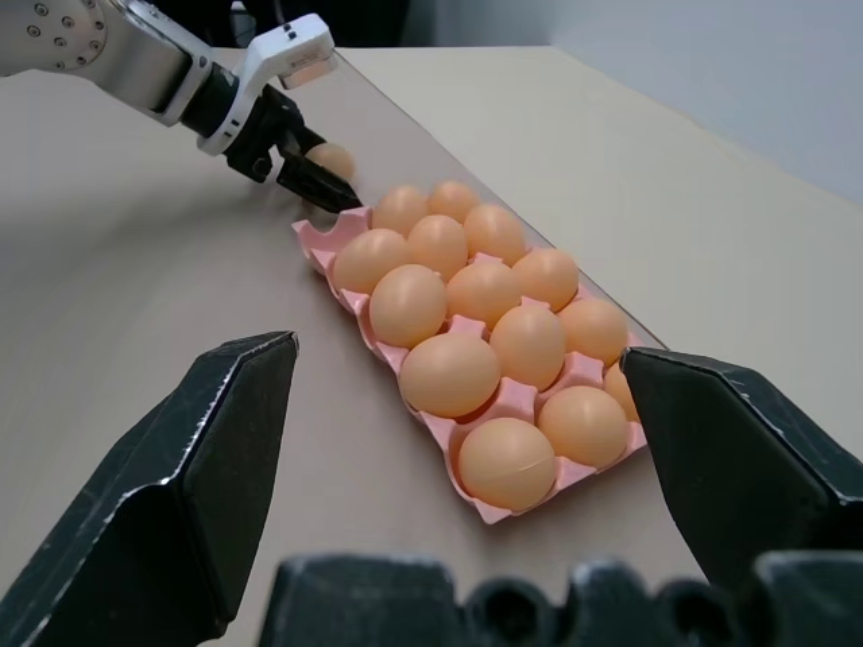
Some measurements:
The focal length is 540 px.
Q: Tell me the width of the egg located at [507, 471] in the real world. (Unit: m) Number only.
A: 0.040
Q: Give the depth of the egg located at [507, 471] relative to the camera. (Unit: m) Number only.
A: 0.212
